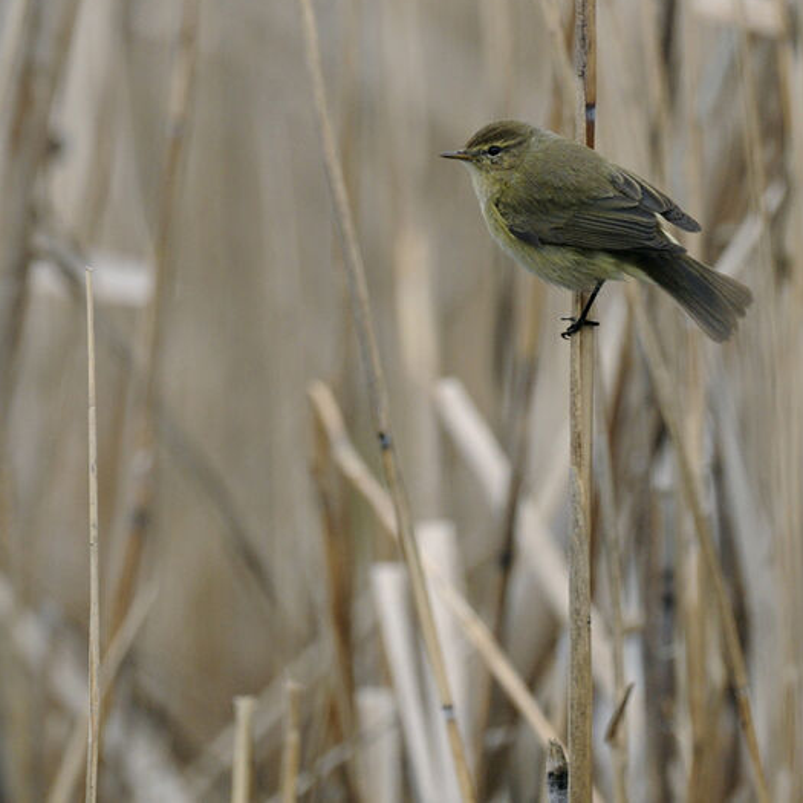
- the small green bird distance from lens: 626 mm
